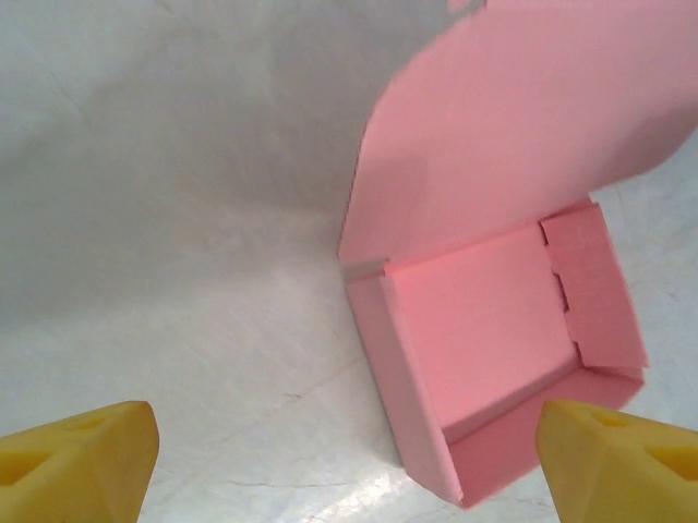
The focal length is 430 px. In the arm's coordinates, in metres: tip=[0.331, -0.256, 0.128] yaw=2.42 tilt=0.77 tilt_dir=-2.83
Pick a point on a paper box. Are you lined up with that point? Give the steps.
Paper box: at (486, 326)
Going straight down, the gripper lands at: (234, 383)
Offset right in the picture ~ 0.144 m
Offset up in the picture ~ 0.027 m
Picture right, in the arm's axes = (cos(yaw), sin(yaw)) = (cos(2.42), sin(2.42)) = (-0.751, 0.661)
Picture up, in the arm's axes = (-sin(yaw), cos(yaw)) = (-0.661, -0.751)
Move = offset right * picture right + offset up * picture up = 0.144 * (-0.751, 0.661) + 0.027 * (-0.661, -0.751) = (-0.126, 0.075) m
Goal = tip + move = (0.331, -0.256) + (-0.126, 0.075) = (0.205, -0.181) m
Length of the move = sqrt((-0.126)**2 + 0.075**2) = 0.147 m
Lined up (within 0.02 m)? 0.147 >= 0.02, so no
